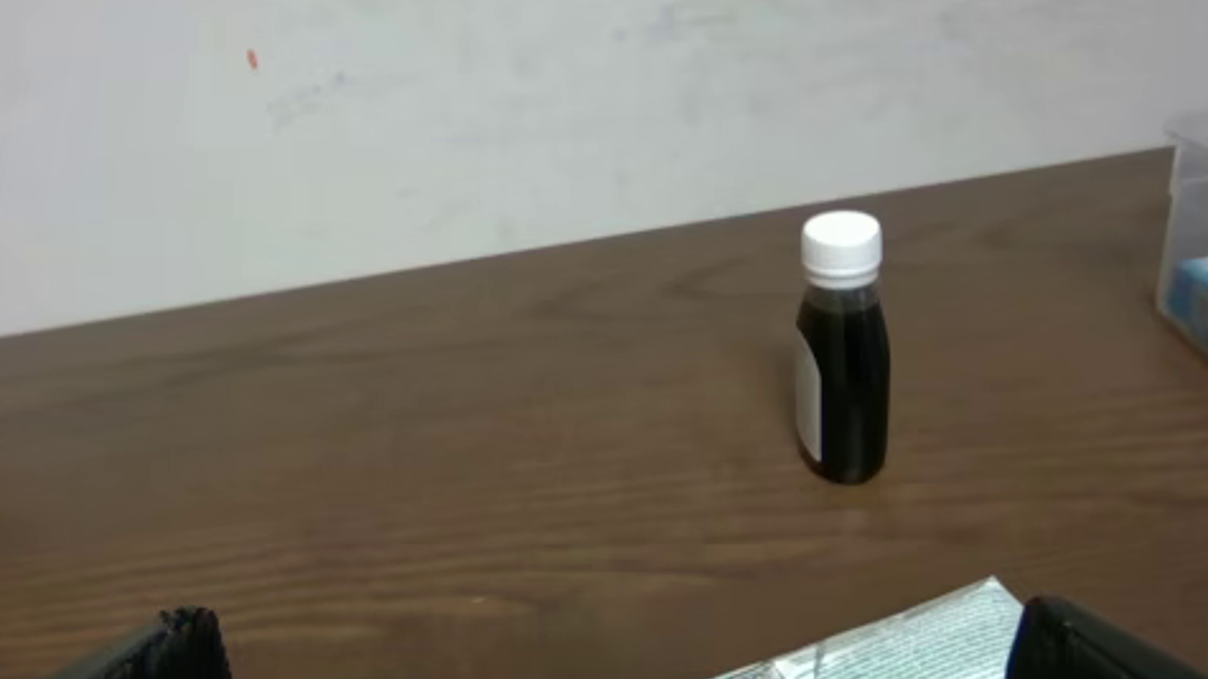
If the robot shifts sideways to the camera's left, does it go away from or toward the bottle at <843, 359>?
Away from.

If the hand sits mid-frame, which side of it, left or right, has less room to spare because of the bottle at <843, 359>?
Right.

